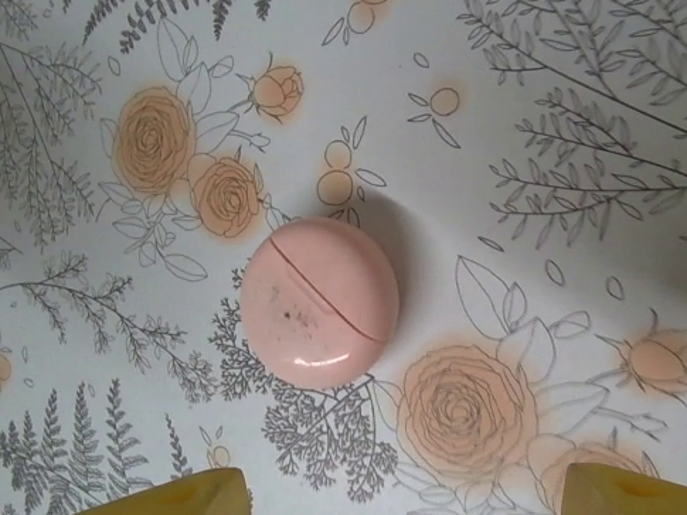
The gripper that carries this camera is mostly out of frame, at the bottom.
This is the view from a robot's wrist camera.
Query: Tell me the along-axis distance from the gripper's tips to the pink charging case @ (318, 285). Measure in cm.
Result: That'd be 7 cm.
